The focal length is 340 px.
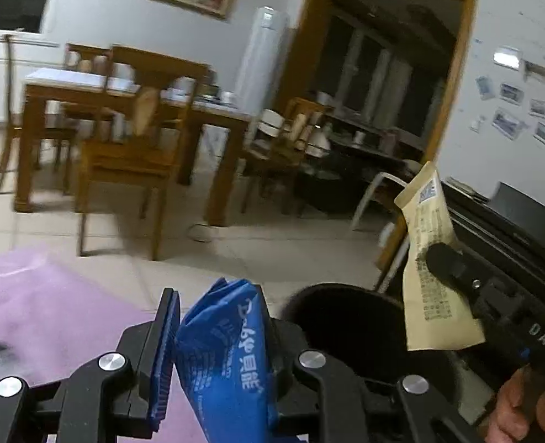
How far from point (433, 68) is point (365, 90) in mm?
1183

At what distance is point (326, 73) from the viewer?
4178mm

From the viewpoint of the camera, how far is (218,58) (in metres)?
3.427

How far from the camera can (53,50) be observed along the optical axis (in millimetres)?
2456

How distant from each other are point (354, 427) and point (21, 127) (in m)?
1.941

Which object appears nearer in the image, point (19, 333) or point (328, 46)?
point (19, 333)

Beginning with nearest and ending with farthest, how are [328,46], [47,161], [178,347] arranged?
[178,347], [47,161], [328,46]

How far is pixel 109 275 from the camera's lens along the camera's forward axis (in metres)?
1.433

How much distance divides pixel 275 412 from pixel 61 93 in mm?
1795

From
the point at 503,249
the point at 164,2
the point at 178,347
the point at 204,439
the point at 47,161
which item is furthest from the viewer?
the point at 164,2

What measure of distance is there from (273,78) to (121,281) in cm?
282.8

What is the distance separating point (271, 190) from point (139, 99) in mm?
2145

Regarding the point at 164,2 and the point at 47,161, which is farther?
the point at 164,2

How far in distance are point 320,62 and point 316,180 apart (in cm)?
195.5

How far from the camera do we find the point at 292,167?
9.316 feet

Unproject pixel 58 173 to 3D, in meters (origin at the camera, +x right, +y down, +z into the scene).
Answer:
(-1.555, -0.354, 2.134)

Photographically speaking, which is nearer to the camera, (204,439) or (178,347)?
(178,347)

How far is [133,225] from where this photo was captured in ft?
6.281

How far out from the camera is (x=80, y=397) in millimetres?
62

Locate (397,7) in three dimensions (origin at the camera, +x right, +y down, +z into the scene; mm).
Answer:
(1574, -2434, 3236)

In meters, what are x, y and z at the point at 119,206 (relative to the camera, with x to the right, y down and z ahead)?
(-0.984, -0.094, 2.054)

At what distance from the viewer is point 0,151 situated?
83.01 inches

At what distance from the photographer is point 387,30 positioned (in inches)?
158.75
